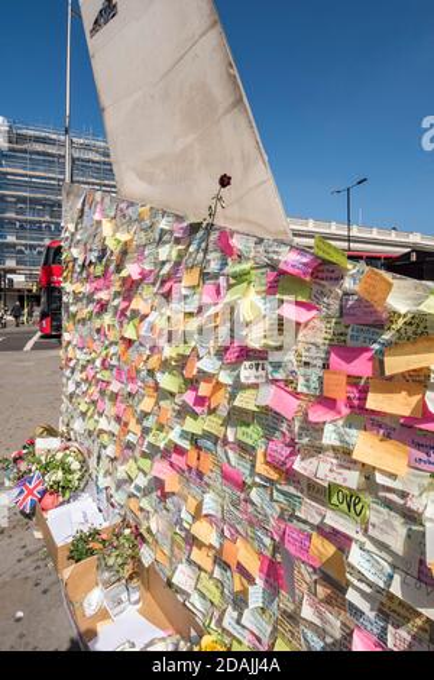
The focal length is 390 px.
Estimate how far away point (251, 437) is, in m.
1.868
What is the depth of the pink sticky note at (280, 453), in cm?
171.4
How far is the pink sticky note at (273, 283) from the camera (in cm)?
175.0
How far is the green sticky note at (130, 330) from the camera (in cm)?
298.9
